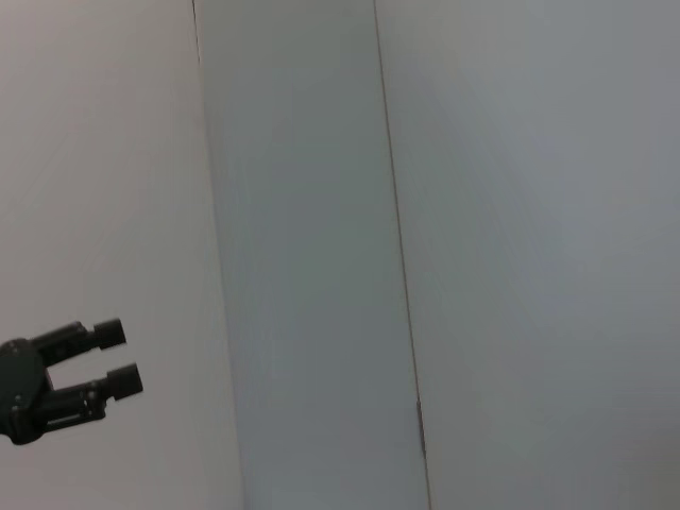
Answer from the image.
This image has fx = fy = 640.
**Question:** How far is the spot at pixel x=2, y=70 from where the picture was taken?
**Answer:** Approx. 77cm

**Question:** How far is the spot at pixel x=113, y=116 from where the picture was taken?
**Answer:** Approx. 84cm

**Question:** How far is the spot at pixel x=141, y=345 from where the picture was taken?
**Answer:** Approx. 84cm

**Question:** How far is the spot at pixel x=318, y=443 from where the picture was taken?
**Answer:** Approx. 73cm

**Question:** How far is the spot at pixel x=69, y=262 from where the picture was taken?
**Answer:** Approx. 79cm

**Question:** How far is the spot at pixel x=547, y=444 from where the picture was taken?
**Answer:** Approx. 47cm

